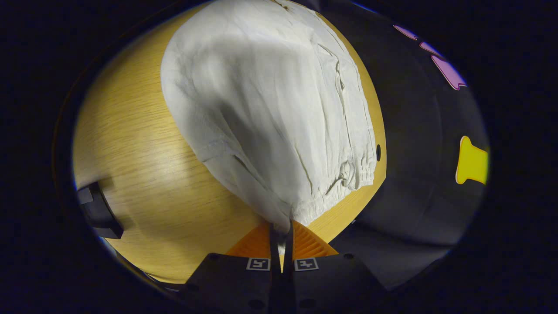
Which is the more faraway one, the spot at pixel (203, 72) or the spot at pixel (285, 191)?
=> The more distant is the spot at pixel (285, 191).
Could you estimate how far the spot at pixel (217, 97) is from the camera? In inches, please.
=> It's about 3.7 in away.
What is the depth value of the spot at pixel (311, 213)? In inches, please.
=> Around 6.1 in.
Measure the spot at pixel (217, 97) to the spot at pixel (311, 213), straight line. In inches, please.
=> I'd say 6.7 in.
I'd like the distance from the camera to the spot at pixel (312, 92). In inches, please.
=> Estimated at 5.8 in.
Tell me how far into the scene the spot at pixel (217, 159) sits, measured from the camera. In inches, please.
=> It's roughly 3.8 in from the lens.
